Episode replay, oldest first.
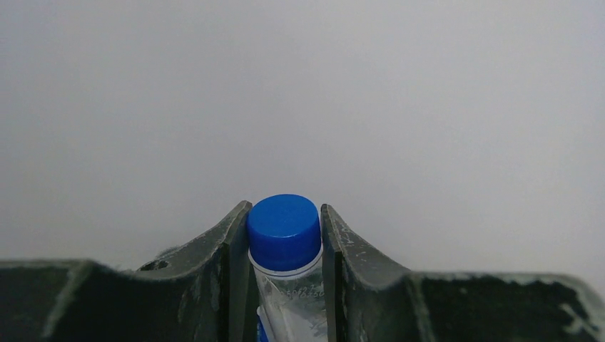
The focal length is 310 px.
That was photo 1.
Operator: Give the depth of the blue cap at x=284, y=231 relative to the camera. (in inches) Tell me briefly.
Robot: That's 4.6 inches.
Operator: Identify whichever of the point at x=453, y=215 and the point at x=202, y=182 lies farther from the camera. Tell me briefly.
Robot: The point at x=453, y=215 is the more distant one.
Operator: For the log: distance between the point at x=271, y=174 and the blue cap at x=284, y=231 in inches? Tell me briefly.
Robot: They're about 7.1 inches apart.
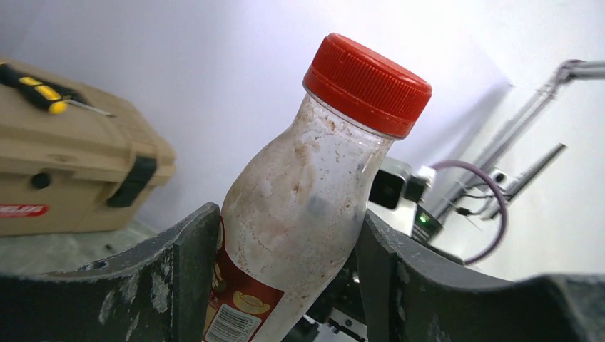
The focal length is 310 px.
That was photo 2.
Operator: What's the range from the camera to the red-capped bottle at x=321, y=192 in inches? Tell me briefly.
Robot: I'd estimate 3.8 inches.
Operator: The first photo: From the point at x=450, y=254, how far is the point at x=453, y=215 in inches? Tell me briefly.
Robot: About 2.5 inches apart.
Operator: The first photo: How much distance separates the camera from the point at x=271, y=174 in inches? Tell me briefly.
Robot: The point at x=271, y=174 sits about 11.6 inches away.
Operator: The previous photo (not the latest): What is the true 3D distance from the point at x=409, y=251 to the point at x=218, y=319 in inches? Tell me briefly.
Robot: Just about 13.8 inches.
